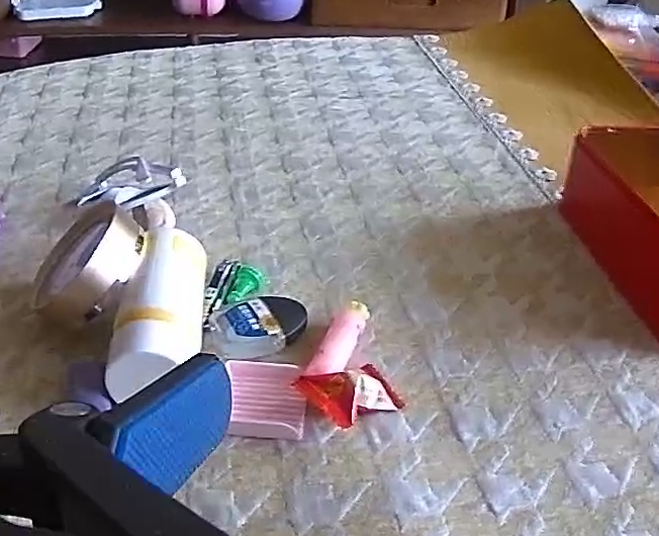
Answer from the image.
Prompt: Give a pixel on the red wrapper, and its distance along the optical axis in centimeters. Answer "null" if you can't see it.
Response: 348,393, 35.7 cm

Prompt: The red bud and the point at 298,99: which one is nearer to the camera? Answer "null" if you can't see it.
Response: null

Prompt: Locate a white bottle and estimate the distance from the camera (centimeters). Answer "null" if you can't see it.
Response: 158,305, 36.6 cm

Prompt: Could you check which is nearer to the camera, the point at 221,16 or the point at 366,57?
Response: The point at 366,57 is closer to the camera.

